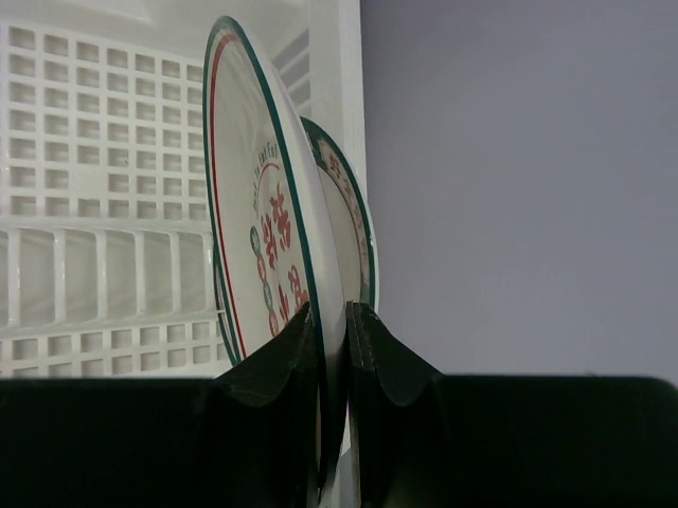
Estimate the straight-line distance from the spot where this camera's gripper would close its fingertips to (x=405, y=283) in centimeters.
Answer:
26.2

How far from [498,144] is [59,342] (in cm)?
35.4

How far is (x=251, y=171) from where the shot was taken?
20.4 centimetres

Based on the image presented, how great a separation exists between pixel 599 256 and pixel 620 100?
0.095 meters

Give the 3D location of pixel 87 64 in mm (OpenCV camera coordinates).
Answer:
(-186, -142, 310)

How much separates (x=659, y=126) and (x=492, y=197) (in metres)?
0.113

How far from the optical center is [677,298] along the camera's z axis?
222 millimetres

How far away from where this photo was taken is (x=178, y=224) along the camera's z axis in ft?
1.108

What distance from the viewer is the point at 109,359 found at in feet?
1.020

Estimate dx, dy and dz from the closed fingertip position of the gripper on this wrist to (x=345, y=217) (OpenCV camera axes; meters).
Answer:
(0.005, -0.038, 0.064)

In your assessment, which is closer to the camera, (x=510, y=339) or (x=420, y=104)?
(x=510, y=339)

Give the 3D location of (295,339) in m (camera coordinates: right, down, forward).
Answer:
(-0.010, 0.021, 0.102)

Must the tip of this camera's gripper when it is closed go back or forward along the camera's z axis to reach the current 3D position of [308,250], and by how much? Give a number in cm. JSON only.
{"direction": "back", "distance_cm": 3.7}

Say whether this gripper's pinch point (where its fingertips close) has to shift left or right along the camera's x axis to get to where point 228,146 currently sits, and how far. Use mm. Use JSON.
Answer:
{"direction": "left", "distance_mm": 57}

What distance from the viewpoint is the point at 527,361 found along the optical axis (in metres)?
0.294

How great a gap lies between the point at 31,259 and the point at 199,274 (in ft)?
0.366

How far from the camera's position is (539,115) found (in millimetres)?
290

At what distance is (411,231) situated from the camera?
397 mm

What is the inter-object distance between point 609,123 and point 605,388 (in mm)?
279

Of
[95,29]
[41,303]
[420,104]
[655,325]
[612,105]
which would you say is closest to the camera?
[655,325]

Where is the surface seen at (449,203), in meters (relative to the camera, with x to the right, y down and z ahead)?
(0.098, -0.042, 0.358)

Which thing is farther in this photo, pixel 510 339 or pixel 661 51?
pixel 510 339

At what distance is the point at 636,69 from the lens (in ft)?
0.790

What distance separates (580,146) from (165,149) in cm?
30.4

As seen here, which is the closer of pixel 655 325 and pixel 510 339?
pixel 655 325

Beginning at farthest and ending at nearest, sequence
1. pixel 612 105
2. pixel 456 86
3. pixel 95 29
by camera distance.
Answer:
pixel 456 86
pixel 95 29
pixel 612 105

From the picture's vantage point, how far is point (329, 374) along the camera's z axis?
0.107 m
